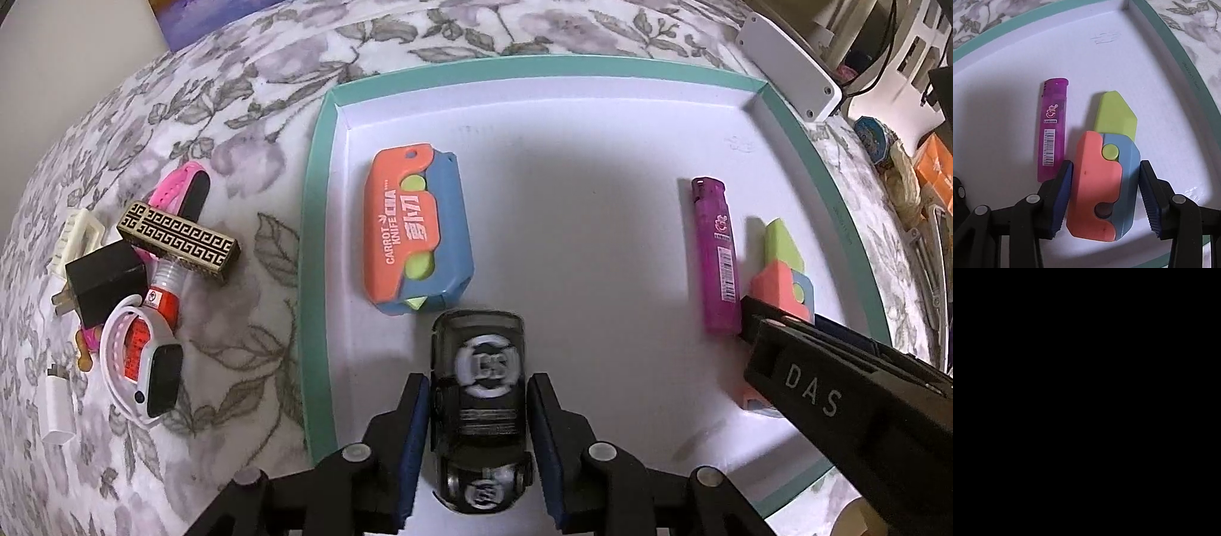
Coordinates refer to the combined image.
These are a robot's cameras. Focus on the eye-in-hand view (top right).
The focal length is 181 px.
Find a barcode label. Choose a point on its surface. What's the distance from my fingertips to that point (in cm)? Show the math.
Where the fingertips would meet: pixel (1104, 167), depth: about 12.9 cm
Barcode label: pixel (1048, 148), depth: about 12.2 cm
Ahead = object depth - fingertip depth = 12.2 - 12.9 = -0.7 cm
Right of the fingertips: about -3.9 cm
Down from the fingertips: about -1.5 cm
Straight-line distance = sqrt(ahead^2 + right^2 + down^2) = sqrt((-0.7)^2 + (-3.9)^2 + (-1.5)^2) = 4.2 cm
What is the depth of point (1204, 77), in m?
0.153
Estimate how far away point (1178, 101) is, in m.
0.143
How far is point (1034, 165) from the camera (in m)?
0.129
